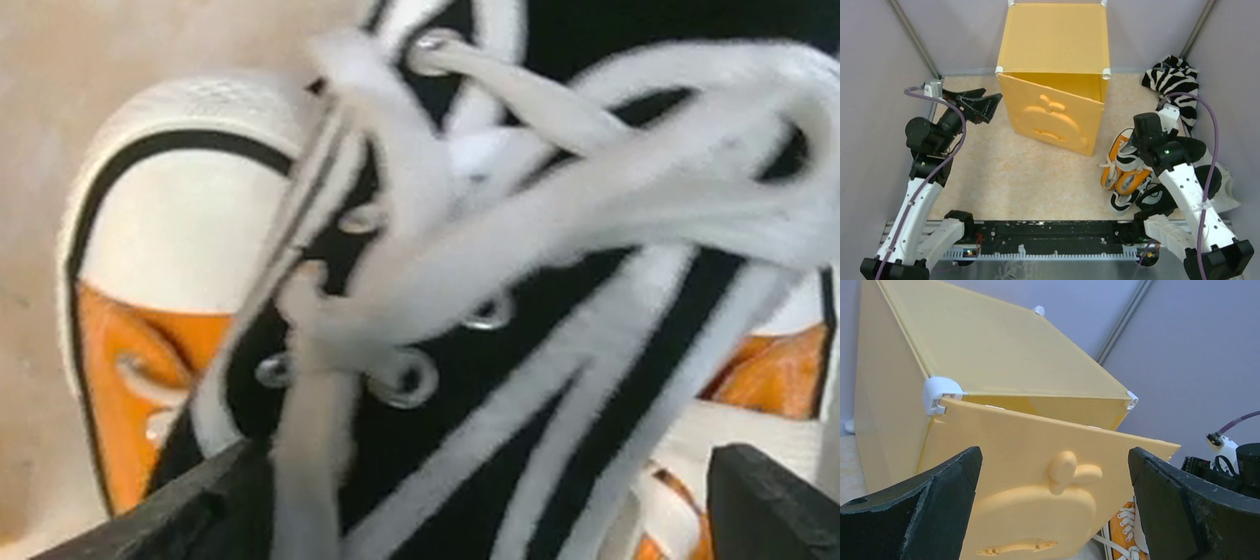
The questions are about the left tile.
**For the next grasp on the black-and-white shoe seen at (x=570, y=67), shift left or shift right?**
Right.

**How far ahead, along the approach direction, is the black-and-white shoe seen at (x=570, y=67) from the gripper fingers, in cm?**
4 cm.

